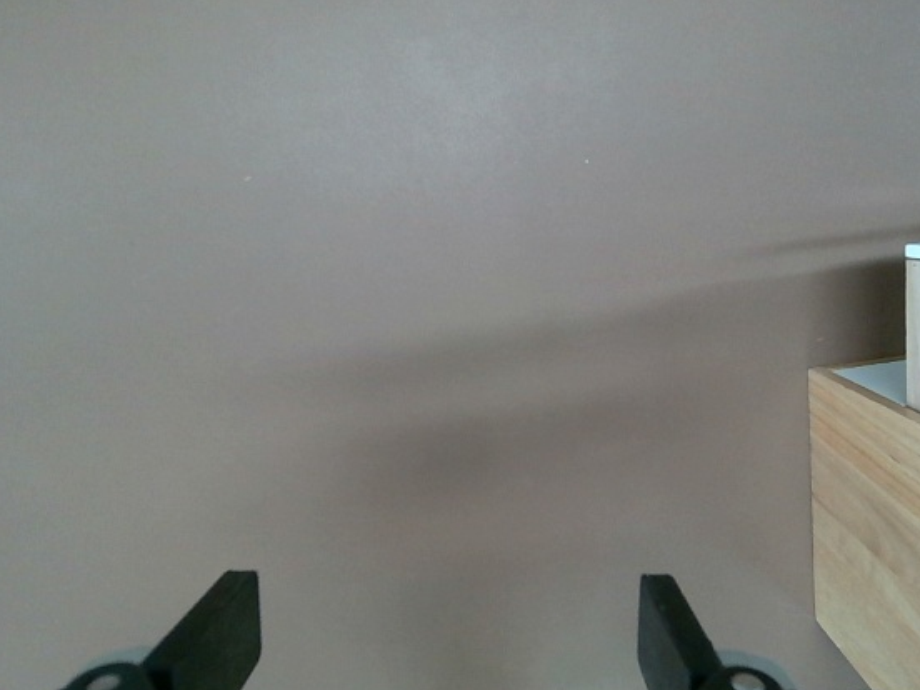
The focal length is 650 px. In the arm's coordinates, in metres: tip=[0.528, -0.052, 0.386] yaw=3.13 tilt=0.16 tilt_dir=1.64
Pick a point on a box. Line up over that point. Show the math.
Box: pixel (914, 499)
Where the gripper would land: (473, 305)
Offset right in the image ≈ 0.299 m
Offset up in the image ≈ -0.113 m
Image right, in the arm's axes = (cos(yaw), sin(yaw)) = (cos(3.13), sin(3.13)) = (-1.000, 0.012)
Image up, in the arm's axes = (-sin(yaw), cos(yaw)) = (-0.012, -1.000)
Move = offset right × image right + offset up × image up = 0.299 × (-1.000, 0.012) + (-0.113) × (-0.012, -1.000) = (-0.298, 0.117) m
Goal = tip + move = (0.528, -0.052) + (-0.298, 0.117) = (0.230, 0.065) m
Distance to move = √((-0.298)² + 0.117²) = 0.320 m
Lined up to begin with (within 0.02 m)? 0.320 ≥ 0.02, so no
